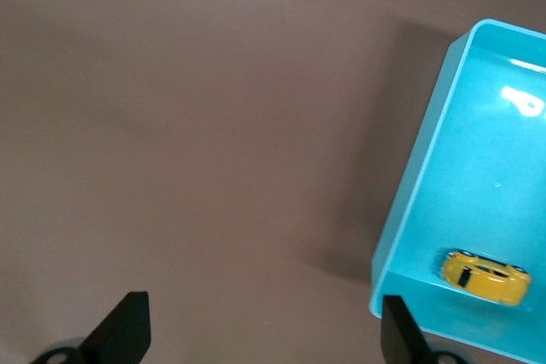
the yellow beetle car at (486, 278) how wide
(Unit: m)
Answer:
Somewhere near 0.048m.
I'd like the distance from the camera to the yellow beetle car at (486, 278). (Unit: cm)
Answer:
Its depth is about 47.8cm.
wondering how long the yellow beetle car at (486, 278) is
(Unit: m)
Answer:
Around 0.103m long.
